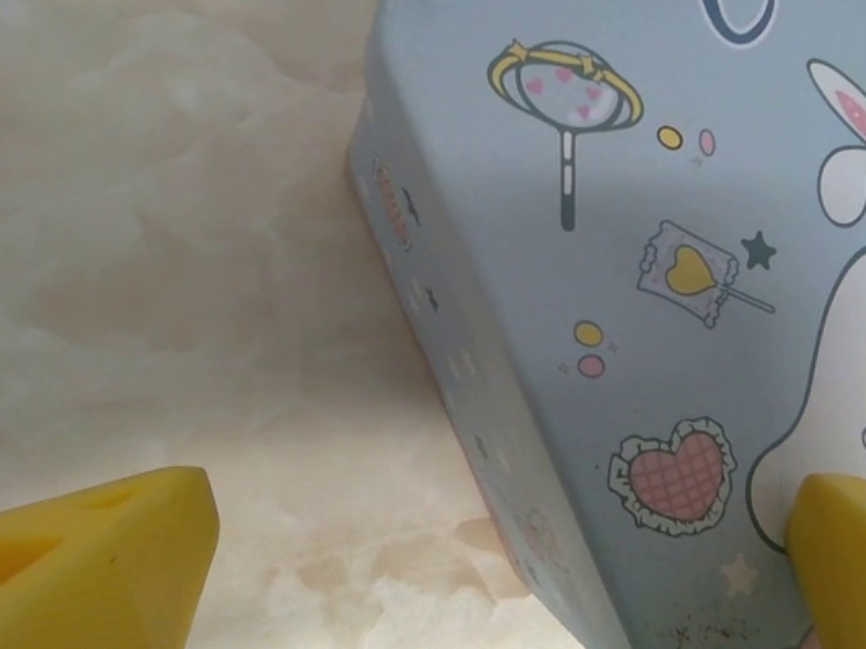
gripper move to the cartoon-printed tin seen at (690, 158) (L/R, U/D, F/B) ... Right: 26 millimetres, up: 46 millimetres and forward: 20 millimetres.
